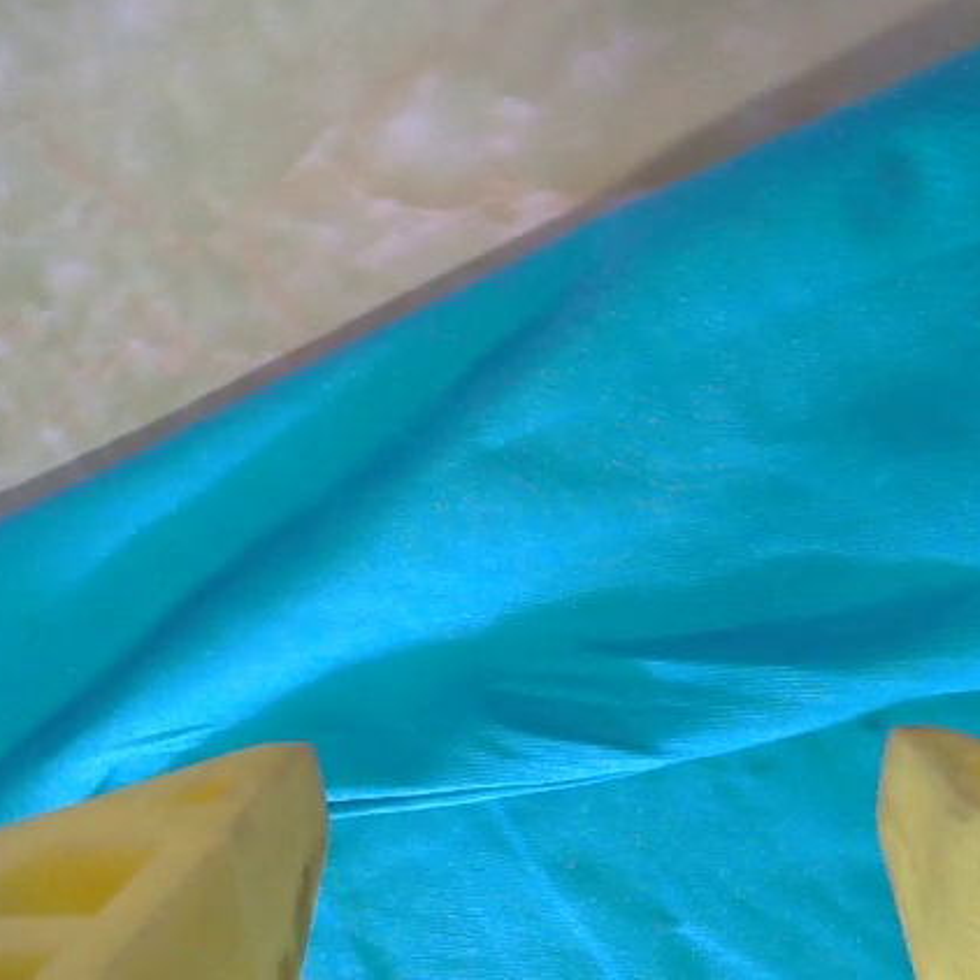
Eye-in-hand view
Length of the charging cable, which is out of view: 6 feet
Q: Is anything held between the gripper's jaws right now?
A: No, nothing is gripped
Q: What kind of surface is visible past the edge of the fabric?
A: It is a pale, mottled surface with a marble-like pattern in cream, greenish and pinkish tones.
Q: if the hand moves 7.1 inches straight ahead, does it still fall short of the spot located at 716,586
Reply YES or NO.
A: NO
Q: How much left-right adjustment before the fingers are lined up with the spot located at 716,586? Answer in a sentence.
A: Measured left/right from the fingertips, the spot located at 716,586 sits 1.0 inches right.
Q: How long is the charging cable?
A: The charging cable is 6 feet long.
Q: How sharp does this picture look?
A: It looks rather soft, with little fine detail.
